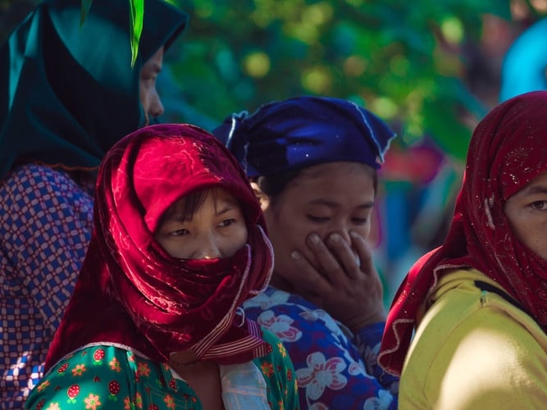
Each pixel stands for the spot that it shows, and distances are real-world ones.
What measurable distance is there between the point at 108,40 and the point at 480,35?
682 centimetres

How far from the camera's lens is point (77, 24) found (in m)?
7.20

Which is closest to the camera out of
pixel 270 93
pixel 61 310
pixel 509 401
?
pixel 509 401

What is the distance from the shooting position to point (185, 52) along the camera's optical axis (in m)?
11.8

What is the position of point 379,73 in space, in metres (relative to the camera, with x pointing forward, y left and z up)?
(14.78, -0.74, 0.92)

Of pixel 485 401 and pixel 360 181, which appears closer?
pixel 485 401

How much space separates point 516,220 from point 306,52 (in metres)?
8.39

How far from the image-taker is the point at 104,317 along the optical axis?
17.3 feet

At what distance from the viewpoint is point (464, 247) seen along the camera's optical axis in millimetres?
5647

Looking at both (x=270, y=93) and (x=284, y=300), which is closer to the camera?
(x=284, y=300)

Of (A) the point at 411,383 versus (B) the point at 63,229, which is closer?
(A) the point at 411,383

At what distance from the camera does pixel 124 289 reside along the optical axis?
5220 mm

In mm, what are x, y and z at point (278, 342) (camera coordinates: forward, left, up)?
(5821, -14, -377)

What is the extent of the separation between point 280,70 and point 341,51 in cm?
136

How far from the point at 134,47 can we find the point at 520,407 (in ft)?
3.91

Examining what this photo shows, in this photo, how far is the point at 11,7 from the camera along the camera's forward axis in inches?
385

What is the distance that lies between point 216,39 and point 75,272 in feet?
21.3

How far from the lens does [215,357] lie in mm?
5393

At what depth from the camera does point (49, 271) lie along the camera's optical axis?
6.23 meters

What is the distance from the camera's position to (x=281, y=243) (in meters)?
6.79

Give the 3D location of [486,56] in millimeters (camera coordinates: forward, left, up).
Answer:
(20290, -2043, 1426)

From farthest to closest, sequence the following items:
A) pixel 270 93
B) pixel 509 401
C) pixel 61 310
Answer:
pixel 270 93
pixel 61 310
pixel 509 401

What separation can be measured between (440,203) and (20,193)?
550 inches
